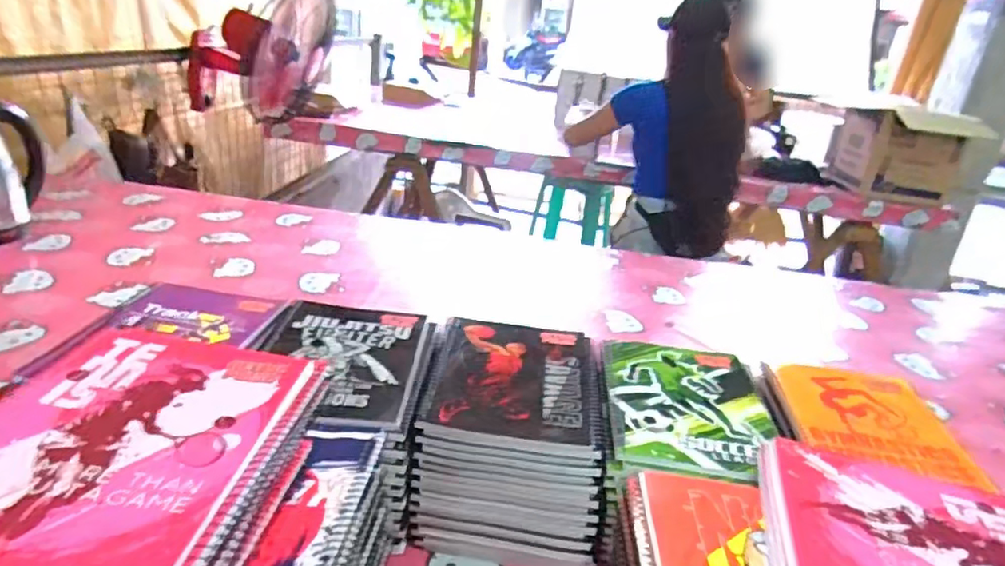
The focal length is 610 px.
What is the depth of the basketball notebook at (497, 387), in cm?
59.1
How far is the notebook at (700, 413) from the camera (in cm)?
58.2
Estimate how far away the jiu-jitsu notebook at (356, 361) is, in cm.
58.7
